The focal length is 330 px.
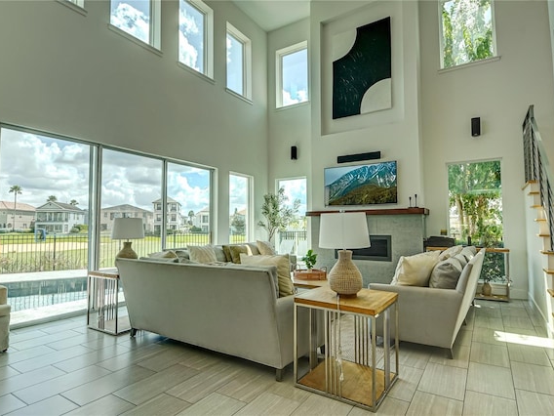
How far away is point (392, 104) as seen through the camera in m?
6.33

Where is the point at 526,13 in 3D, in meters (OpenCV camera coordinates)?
(4.04, -3.16, 5.52)

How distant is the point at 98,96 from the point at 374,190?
479 cm

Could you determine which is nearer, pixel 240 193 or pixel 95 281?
pixel 95 281

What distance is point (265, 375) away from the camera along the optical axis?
2559 millimetres

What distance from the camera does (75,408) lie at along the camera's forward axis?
2.07 meters

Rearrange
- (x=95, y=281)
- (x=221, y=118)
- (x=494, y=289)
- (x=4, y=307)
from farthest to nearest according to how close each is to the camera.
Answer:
(x=221, y=118), (x=494, y=289), (x=95, y=281), (x=4, y=307)

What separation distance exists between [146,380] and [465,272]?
2.72 meters

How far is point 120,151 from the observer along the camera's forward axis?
16.1ft

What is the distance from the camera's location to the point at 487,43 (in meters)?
5.91

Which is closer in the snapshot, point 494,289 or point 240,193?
point 494,289

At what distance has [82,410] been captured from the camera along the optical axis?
6.73ft

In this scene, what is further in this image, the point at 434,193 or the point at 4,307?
the point at 434,193

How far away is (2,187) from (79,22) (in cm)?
232

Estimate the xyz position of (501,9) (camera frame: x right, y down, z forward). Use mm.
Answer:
(3755, -3320, 5681)

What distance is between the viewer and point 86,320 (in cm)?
404

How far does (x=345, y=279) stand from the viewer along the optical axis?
2403 mm

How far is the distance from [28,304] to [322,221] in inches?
145

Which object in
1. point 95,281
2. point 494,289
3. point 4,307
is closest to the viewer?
point 4,307

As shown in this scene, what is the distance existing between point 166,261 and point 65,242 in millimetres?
2040

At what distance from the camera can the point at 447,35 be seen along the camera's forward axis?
6.27 m

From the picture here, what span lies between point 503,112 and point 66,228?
6862 mm

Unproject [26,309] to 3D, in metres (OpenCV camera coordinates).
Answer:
(-2.94, 1.19, 3.84)
